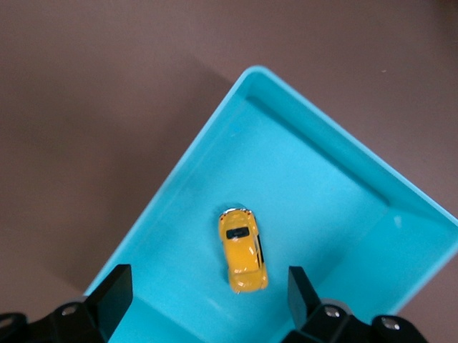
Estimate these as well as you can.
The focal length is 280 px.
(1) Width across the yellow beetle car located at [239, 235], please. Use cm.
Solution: 4.1 centimeters.
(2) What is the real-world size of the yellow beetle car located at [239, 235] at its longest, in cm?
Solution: 9.8 centimeters.
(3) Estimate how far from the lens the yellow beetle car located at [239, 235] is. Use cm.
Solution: 30.5 centimeters.
